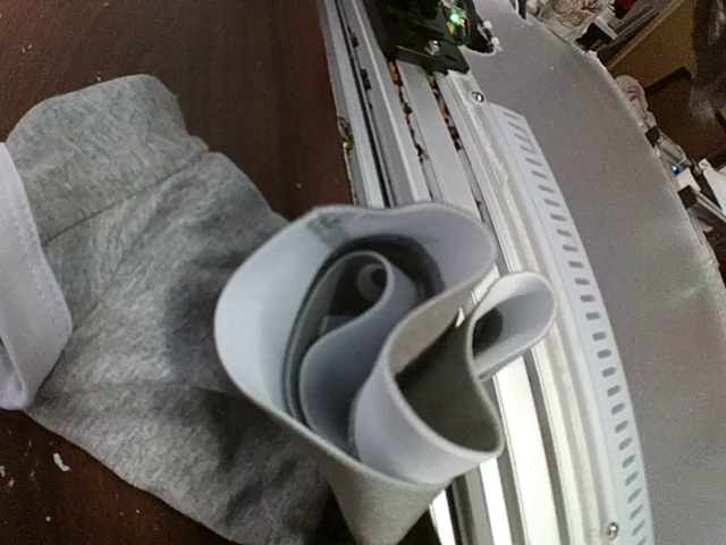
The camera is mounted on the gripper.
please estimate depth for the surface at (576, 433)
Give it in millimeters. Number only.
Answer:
160
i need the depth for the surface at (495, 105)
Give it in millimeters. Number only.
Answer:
251
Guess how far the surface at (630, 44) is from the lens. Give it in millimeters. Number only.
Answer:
1978
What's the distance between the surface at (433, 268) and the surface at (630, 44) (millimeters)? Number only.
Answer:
3183
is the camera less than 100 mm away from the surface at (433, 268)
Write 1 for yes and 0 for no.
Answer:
1
